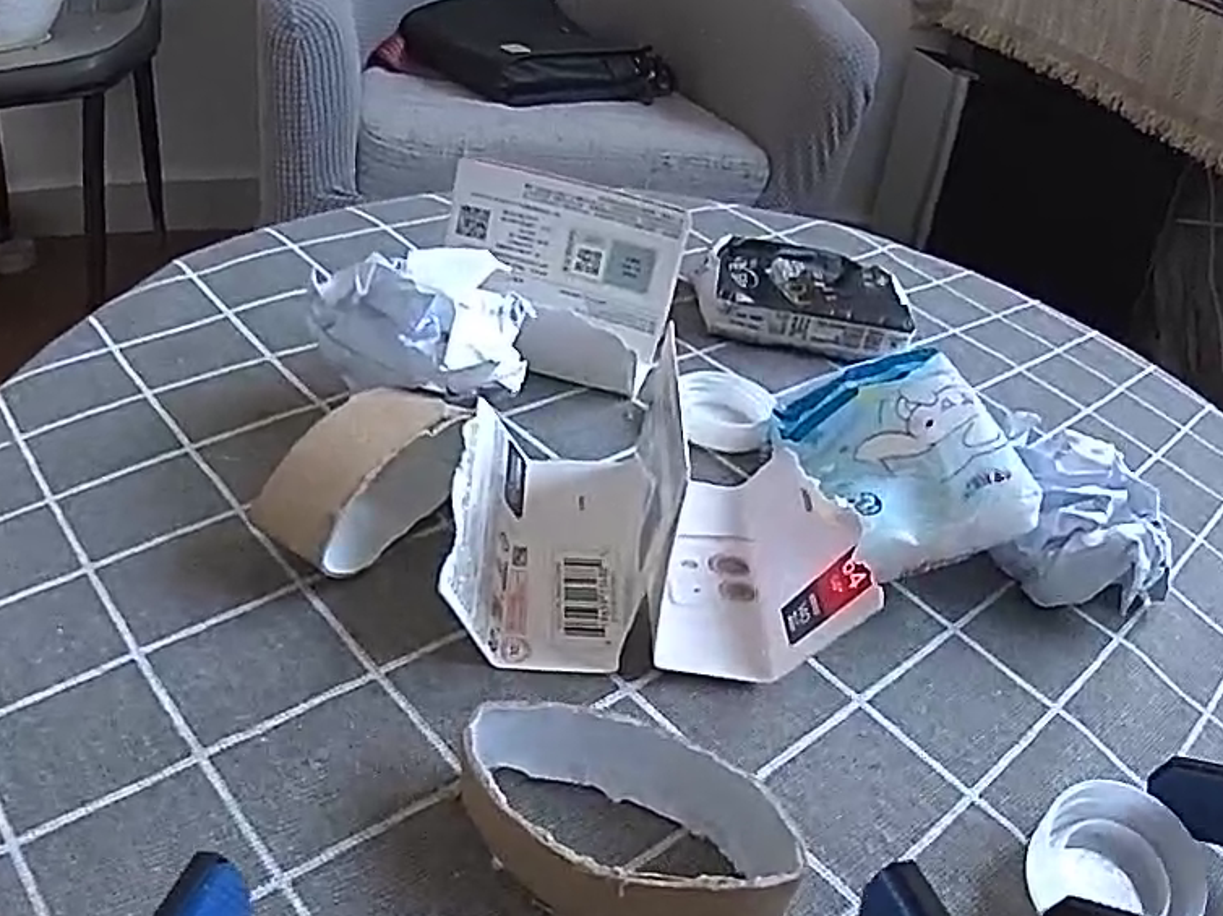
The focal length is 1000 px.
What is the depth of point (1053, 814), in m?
0.178
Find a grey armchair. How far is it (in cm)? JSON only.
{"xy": [777, 65], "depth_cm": 104.8}
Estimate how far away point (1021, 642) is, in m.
0.229
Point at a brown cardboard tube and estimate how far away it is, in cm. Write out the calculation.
Position in the image: (659, 913)
Edges: (462, 765), (791, 900)
Apparent size = √((791 − 462)² + (900 − 765)²) = 356 px
True size ≈ 5.8 cm
Distance = focal length × true size ÷ apparent size = 1000 × 5.8 ÷ 356 = 16.3 cm
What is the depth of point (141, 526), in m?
0.227
